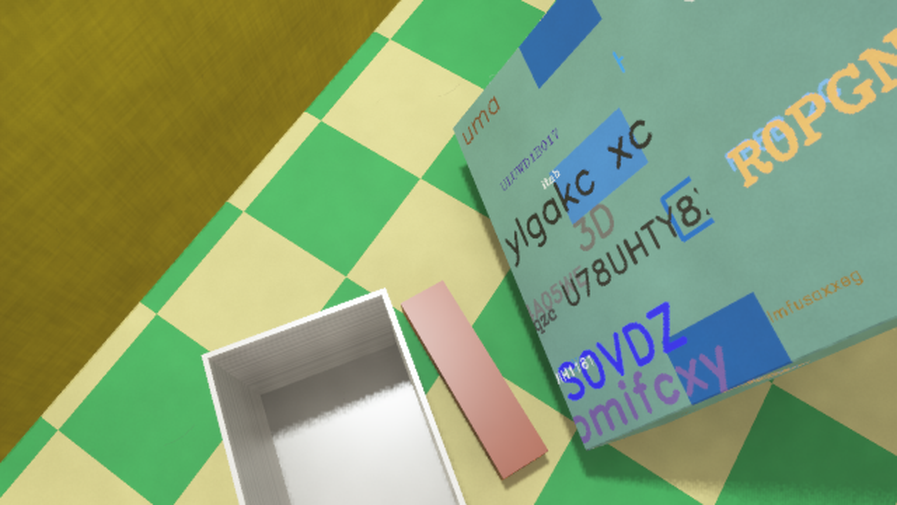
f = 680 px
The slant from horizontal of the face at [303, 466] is 0 degrees.
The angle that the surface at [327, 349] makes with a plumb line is 0 degrees.
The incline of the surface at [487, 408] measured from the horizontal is 0 degrees.
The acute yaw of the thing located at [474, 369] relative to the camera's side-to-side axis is 60 degrees.
